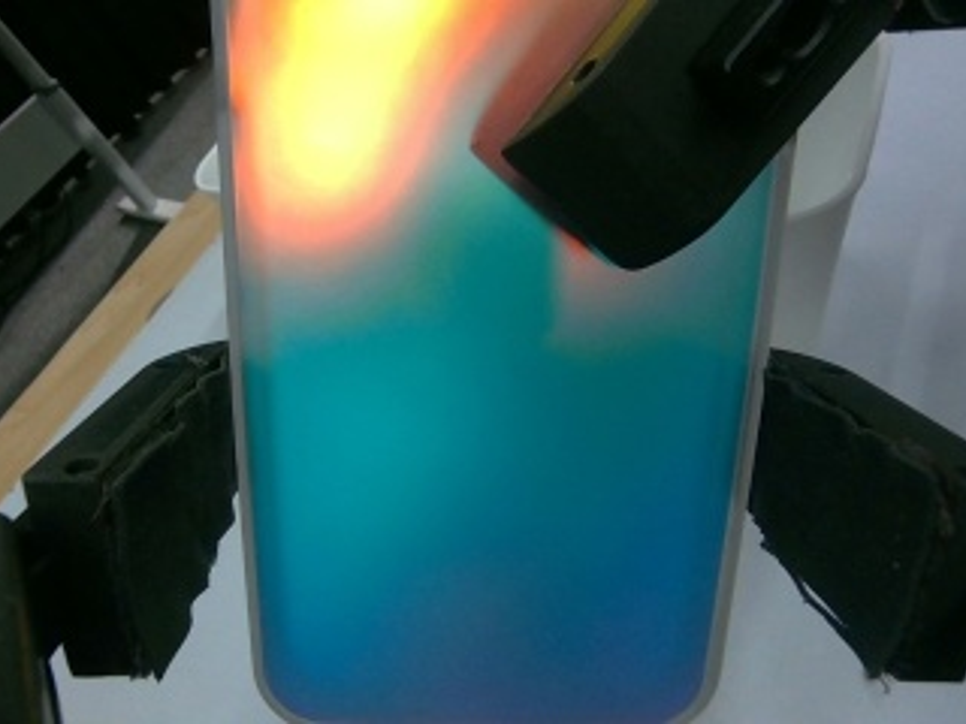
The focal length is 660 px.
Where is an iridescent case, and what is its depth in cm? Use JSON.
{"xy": [496, 402], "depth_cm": 7.8}
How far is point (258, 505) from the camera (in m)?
0.084
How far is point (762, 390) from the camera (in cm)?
8.1
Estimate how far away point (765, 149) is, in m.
0.073
